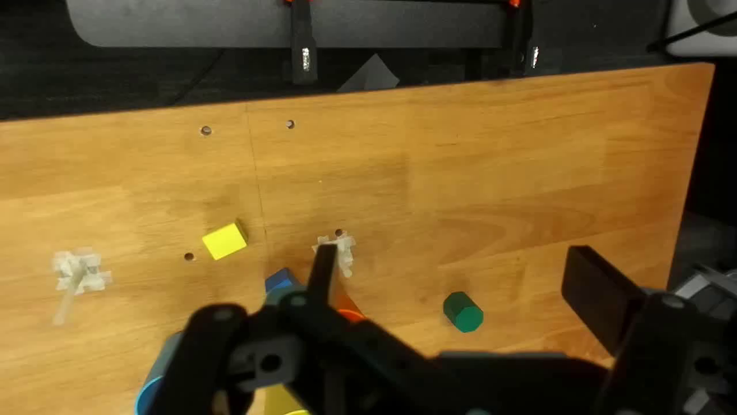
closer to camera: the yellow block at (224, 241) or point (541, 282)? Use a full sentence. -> In the comparison between the yellow block at (224, 241) and point (541, 282), the closer to the camera is the yellow block at (224, 241).
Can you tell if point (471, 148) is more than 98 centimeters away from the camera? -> No
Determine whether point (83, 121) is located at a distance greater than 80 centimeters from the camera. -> No
